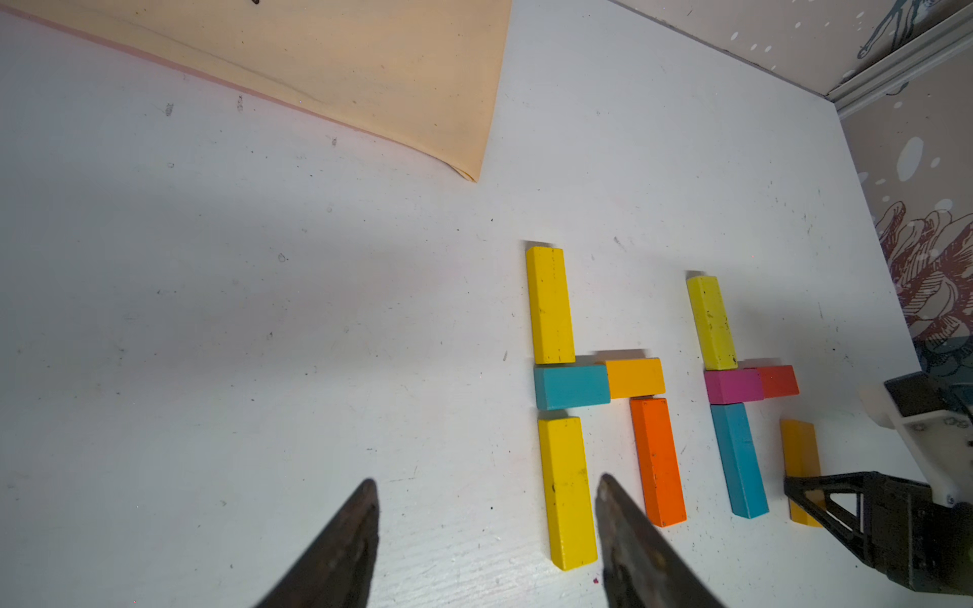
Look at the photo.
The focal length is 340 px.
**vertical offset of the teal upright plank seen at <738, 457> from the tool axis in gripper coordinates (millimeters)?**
173 mm down

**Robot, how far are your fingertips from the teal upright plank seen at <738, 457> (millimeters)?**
327 mm

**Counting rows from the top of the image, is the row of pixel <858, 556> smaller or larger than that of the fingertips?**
Larger

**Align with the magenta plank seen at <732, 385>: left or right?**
Right

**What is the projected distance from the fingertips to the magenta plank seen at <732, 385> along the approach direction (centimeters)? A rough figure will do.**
20 cm

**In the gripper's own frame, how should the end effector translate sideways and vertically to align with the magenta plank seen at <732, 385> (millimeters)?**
239 mm right, 130 mm down

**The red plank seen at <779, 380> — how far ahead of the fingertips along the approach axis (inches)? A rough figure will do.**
9 in

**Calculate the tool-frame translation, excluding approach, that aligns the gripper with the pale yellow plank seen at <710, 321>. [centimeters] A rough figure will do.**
23 cm right, 8 cm down

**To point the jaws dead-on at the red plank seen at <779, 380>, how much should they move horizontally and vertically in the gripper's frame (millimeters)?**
306 mm right, 142 mm down

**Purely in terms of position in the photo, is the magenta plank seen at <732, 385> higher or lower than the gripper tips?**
Higher

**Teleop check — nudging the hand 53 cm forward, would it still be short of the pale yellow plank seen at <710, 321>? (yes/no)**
No

